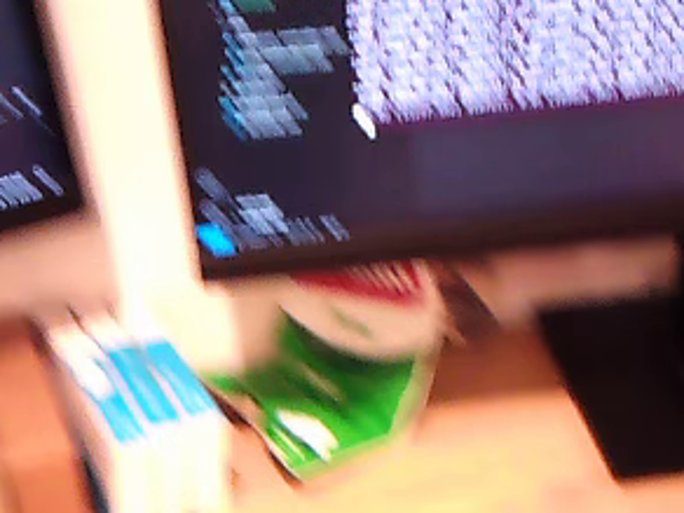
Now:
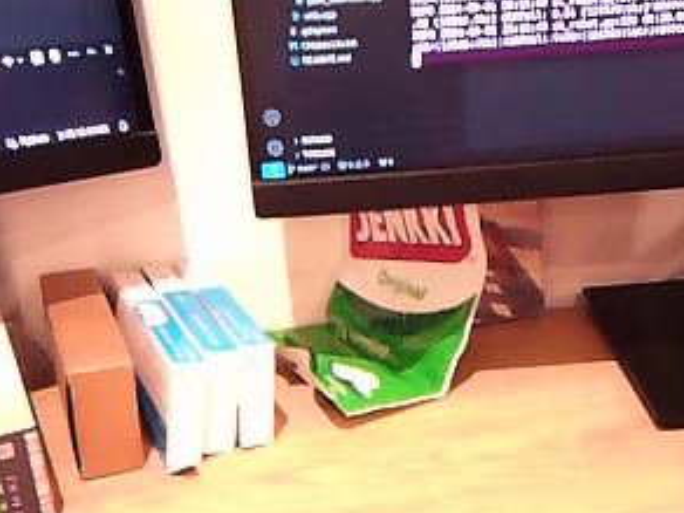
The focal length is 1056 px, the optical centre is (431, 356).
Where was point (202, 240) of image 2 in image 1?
[137, 277]
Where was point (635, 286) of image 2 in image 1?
[589, 311]
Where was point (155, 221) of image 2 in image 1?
[84, 254]
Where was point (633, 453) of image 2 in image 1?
out of view
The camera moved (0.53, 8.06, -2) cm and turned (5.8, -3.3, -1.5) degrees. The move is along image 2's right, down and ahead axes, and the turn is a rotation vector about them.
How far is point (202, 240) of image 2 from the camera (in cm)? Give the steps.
Same point in image 1: (137, 277)
Lens distortion: small
Without the rotation = (137, 277) rotated by (-5.8, 3.3, 1.5) degrees = (203, 378)
Disparity in y = 378 - 240 = 138 px
Pixels from centre = 378 - 356 = 22 px
Depth = (focal length * move down - pixels from centre * move ahead) / disparity = (1056 * 8.06 - 22 * (-2)) / 138 = (8511.36 - (-44)) / 138 = 8555.36 / 138 = 62.0 cm
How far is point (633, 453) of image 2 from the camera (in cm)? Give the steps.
Same point in image 1: out of view, so can't triangulate
Depth by eye ~ 49.5 cm
